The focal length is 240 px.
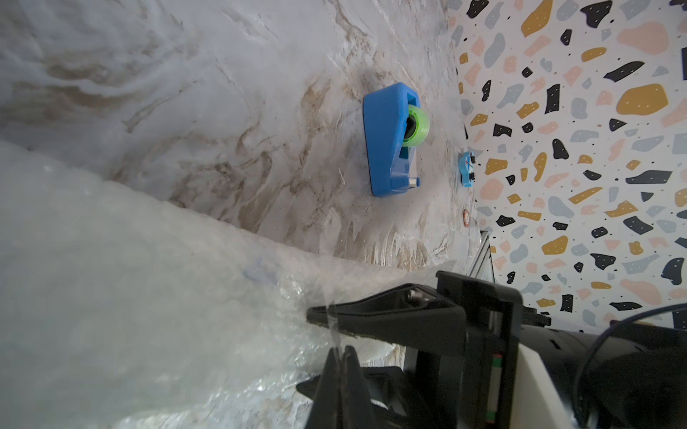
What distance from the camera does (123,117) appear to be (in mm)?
135

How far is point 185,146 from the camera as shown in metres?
0.157

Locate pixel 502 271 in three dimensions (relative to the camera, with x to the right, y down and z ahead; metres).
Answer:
(0.512, 0.143, 0.755)

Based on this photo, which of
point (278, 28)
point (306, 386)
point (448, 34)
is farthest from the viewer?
point (448, 34)

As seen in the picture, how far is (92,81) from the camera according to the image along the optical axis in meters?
0.127

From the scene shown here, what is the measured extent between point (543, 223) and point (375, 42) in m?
0.647

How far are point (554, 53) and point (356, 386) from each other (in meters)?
0.761

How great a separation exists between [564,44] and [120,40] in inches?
29.88

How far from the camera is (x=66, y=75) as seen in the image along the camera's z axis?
120mm

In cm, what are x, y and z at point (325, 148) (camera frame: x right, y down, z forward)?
(-1.5, -7.1, 24.7)

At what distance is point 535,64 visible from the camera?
549mm

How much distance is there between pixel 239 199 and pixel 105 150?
76 mm

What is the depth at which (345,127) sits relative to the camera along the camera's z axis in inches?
10.75

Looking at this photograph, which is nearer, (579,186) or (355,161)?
(355,161)

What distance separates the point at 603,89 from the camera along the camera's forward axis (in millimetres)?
513

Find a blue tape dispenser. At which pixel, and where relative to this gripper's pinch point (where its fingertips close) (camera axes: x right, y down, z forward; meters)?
[394, 141], offset (0.063, -0.138, 0.182)

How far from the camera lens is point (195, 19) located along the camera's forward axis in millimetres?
165

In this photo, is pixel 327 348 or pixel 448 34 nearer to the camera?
pixel 327 348
